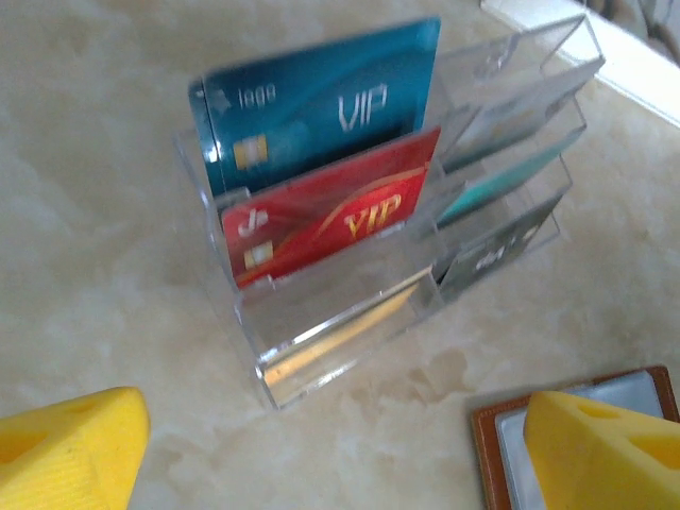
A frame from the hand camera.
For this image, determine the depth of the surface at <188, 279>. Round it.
It's roughly 8 inches from the lens.
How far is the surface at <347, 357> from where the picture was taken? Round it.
The camera is 9 inches from the surface at <347, 357>.
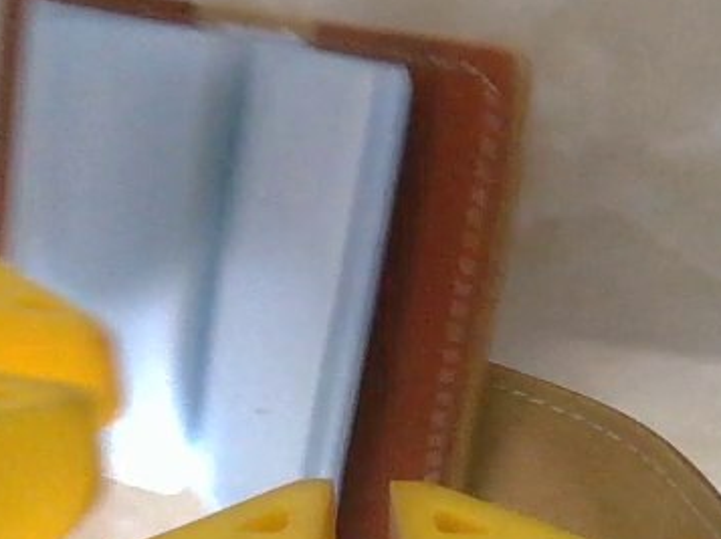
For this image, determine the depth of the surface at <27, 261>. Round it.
It's roughly 5 inches from the lens.
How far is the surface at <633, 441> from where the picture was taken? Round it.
The camera is 5 inches from the surface at <633, 441>.
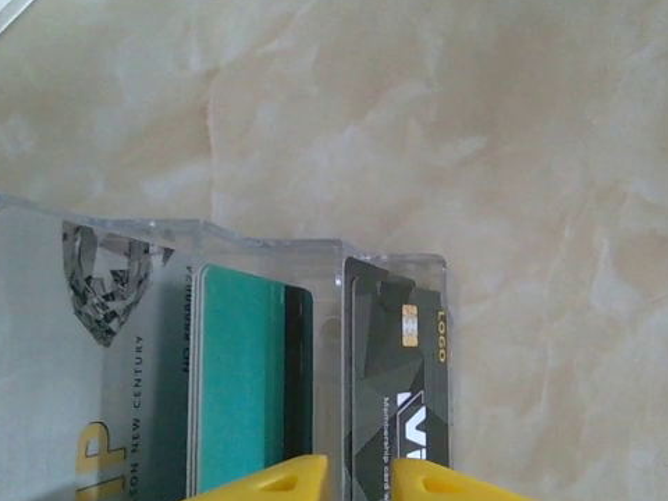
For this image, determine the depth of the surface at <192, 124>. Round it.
It's roughly 8 inches from the lens.
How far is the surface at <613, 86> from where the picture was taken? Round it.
The camera is 7 inches from the surface at <613, 86>.
